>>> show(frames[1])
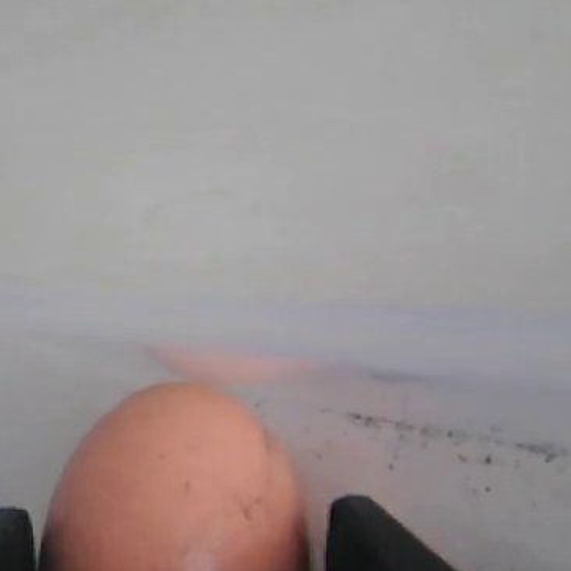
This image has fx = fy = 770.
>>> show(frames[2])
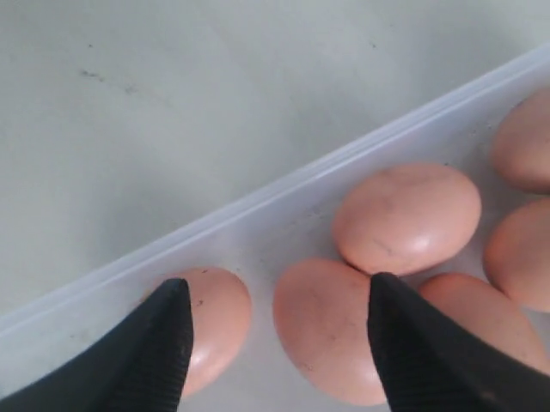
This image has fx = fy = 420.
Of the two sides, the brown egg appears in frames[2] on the right.
